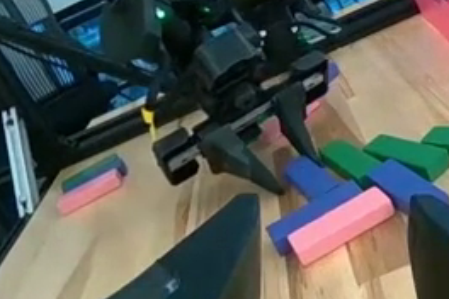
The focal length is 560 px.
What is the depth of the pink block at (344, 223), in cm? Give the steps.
Physical size ≈ 7.5 cm
Edges: (294, 252), (388, 198)
Size in the image = √((388 - 294)² + (252 - 198)²) = 108 px
Depth = focal length × physical size / size in the image = 560 × 7.5 / 108 = 38.9 cm
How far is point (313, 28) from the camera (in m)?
0.75
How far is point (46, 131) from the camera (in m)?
0.75
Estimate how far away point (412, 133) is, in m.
0.47
